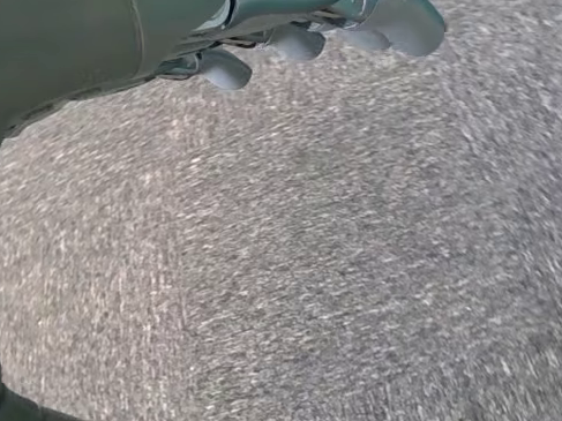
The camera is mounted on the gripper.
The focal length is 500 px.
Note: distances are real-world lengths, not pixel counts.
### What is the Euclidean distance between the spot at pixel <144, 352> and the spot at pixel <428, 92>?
roughly 53.0 cm

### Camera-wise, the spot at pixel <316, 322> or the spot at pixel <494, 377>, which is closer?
the spot at pixel <494, 377>

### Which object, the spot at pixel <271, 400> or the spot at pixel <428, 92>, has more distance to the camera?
the spot at pixel <428, 92>

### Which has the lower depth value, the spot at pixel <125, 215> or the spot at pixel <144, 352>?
the spot at pixel <144, 352>

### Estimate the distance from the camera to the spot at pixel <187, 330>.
roughly 67.5 cm

